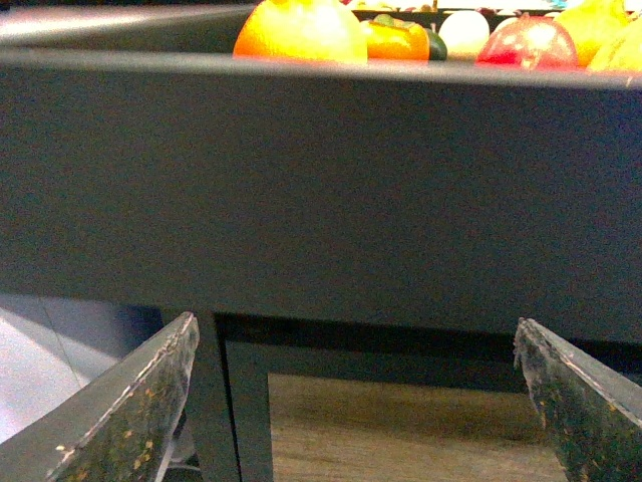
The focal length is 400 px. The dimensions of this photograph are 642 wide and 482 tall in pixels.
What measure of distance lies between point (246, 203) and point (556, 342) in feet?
0.362

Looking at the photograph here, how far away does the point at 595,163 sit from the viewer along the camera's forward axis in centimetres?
13.5

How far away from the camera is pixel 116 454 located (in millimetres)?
68

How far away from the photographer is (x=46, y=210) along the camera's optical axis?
0.522 ft

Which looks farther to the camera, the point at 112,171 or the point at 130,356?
the point at 112,171

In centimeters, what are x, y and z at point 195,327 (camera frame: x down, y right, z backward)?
(2.1, -3.2, -10.1)

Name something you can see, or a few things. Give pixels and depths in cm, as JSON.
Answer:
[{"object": "shelf", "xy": [321, 201], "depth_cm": 15.1}]

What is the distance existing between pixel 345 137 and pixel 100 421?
0.107m

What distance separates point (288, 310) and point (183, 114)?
0.092m

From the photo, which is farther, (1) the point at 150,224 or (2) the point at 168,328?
(1) the point at 150,224

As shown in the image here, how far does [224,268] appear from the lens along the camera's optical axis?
0.558 ft

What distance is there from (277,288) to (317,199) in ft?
0.153

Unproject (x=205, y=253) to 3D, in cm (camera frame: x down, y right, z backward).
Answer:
(0.4, -4.8, -16.7)

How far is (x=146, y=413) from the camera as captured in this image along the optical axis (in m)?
0.077

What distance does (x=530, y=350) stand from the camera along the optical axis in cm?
9.4

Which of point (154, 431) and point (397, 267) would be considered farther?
point (397, 267)

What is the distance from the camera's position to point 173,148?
0.142m

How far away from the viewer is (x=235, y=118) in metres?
0.135
